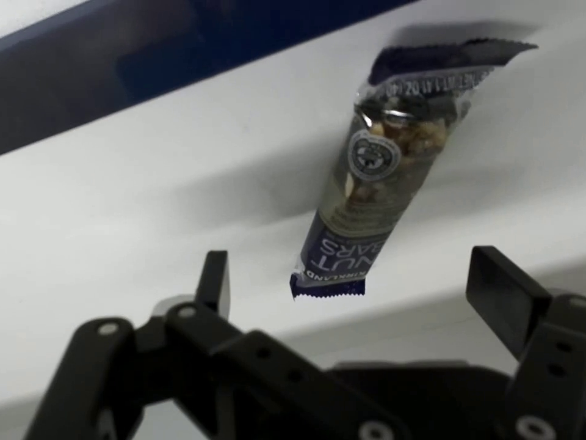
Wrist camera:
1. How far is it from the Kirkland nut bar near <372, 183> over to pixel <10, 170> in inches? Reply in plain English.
The segment joining the Kirkland nut bar near <372, 183> and pixel <10, 170> has a length of 5 inches.
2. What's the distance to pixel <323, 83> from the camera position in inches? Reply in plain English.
Seen from the camera, pixel <323, 83> lies at a depth of 6 inches.
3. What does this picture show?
It shows a packaged nut bar on a white surface in front of a black robotic gripper.
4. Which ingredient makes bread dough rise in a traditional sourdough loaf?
A sourdough starter with wild yeast
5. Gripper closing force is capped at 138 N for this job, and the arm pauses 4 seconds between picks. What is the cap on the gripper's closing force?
138 N
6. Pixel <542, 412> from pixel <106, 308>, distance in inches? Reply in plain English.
Between pixel <542, 412> and pixel <106, 308>, the distance is 9 inches.
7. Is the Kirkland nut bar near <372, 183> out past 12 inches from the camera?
no
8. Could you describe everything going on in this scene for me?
A wrapped Kirkland nut bar lies on a white surface, with its nuts visible through a clear part of the wrapper. Black gripper fingers reach in from the bottom of the view on either side. A dark blue band runs diagonally across the upper left corner.
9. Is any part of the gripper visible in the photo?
Yes, its black fingers can be seen along the bottom.
